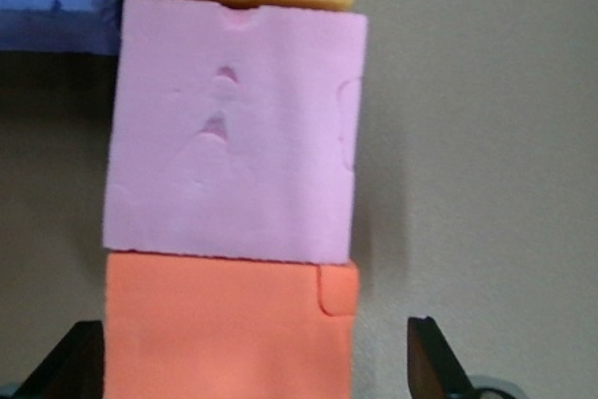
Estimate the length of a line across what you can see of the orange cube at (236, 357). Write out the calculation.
Physical span: about 5.9 cm
Endpoints: (104, 353), (350, 362)
Span in the image = sqrt((350 - 104)^2 + (362 - 353)^2) = 246 px
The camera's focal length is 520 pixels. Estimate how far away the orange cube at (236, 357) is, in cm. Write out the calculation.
Distance from the camera = focal length * physical span / span in the image = 520 * 5.9 / 246 = 12.5 cm
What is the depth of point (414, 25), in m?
0.19
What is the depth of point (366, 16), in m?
0.19
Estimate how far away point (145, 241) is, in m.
0.12
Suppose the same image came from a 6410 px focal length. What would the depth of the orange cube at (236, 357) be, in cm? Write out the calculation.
Distance from the camera = focal length * physical span / span in the image = 6410 * 5.9 / 246 = 153.7 cm
